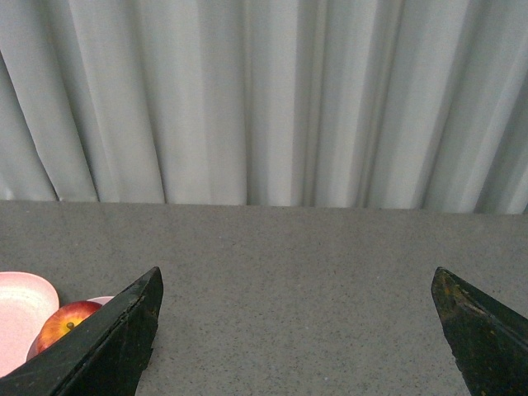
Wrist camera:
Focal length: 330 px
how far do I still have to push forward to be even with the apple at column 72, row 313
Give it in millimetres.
Something like 160 mm.
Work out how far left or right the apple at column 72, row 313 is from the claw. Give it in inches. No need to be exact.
8 in left or so.
